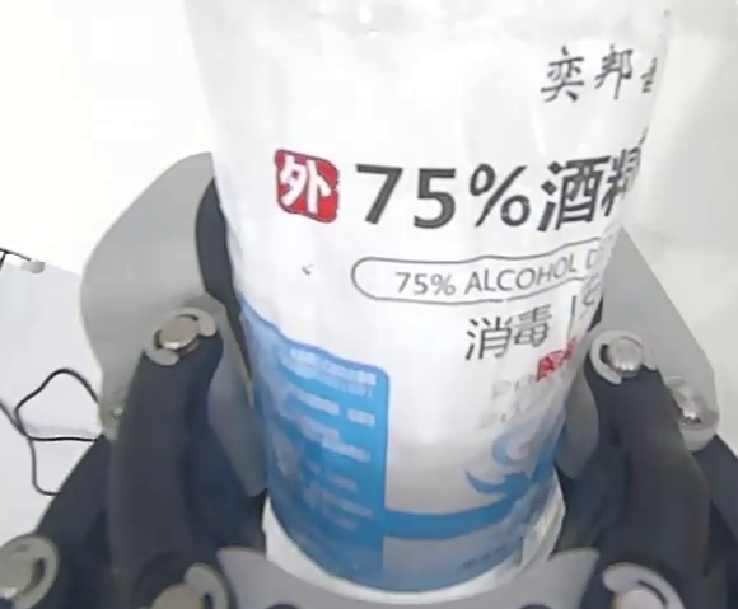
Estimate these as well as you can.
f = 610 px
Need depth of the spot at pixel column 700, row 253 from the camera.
Approximately 19.9 cm

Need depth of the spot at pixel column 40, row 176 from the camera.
Approximately 22.2 cm

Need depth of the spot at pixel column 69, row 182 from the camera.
Approximately 22.1 cm

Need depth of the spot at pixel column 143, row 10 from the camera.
Approximately 18.4 cm

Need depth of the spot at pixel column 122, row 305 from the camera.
Approximately 10.7 cm

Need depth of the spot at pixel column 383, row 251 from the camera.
Approximately 7.0 cm

